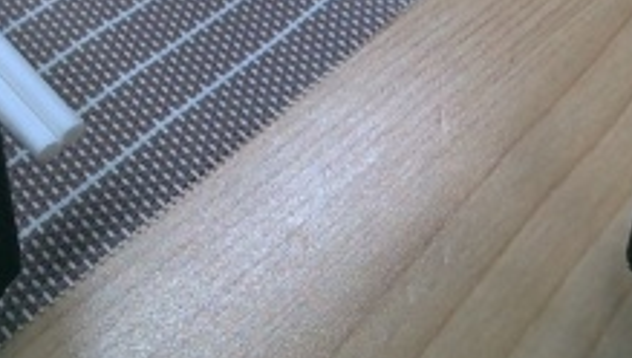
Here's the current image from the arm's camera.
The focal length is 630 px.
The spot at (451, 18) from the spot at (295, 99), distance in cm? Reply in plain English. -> The spot at (451, 18) and the spot at (295, 99) sit about 4.0 cm from each other.
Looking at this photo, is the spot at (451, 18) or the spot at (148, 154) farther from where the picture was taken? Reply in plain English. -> Between the spot at (451, 18) and the spot at (148, 154), the greater distance from the camera belongs to the spot at (451, 18).
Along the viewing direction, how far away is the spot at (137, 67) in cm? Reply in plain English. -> Judging by eye, the spot at (137, 67) is 12.0 cm from the camera.
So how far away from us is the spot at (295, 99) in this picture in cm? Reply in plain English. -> The camera depth at the spot at (295, 99) is 12.1 cm.
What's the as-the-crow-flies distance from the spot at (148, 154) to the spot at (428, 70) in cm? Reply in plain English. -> The actual distance between the spot at (148, 154) and the spot at (428, 70) is close to 5.8 cm.
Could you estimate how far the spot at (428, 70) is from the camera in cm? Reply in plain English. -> The spot at (428, 70) sits 12.7 cm from the camera.
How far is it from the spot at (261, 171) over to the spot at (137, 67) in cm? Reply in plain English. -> The segment joining the spot at (261, 171) and the spot at (137, 67) has a length of 3.3 cm.
